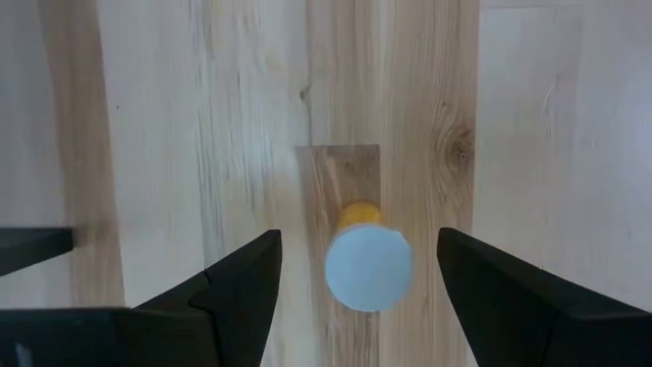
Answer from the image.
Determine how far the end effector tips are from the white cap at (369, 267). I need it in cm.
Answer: 1.3 cm
